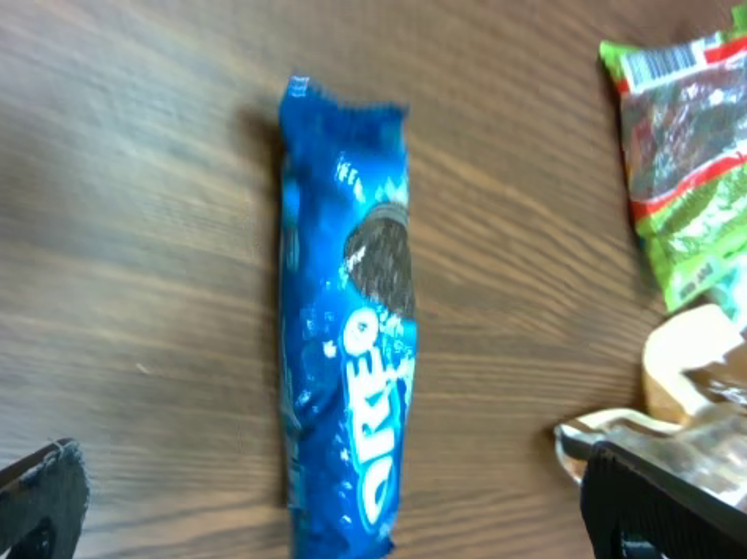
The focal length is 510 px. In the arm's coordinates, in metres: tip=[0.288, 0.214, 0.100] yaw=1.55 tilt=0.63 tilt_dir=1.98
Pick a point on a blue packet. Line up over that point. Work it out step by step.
Blue packet: pixel (349, 328)
Where the gripper would land: (167, 331)
Gap right in the image ≈ 0.054 m
Gap up in the image ≈ 0.002 m
Image right, in the arm's axes = (cos(yaw), sin(yaw)) = (cos(1.55), sin(1.55)) = (0.021, 1.000)
Image up, in the arm's axes = (-sin(yaw), cos(yaw)) = (-1.000, 0.021)
Move = gap right · image right + gap up · image up = 0.054 · (0.021, 1.000) + 0.002 · (-1.000, 0.021) = (-0.001, 0.054) m
New position = tip + move = (0.288, 0.214) + (-0.001, 0.054) = (0.287, 0.268) m
Length of the move = √((-0.001)² + 0.054²) = 0.054 m
Already lined up (within 0.02 m)? 0.054 ≥ 0.02, so no
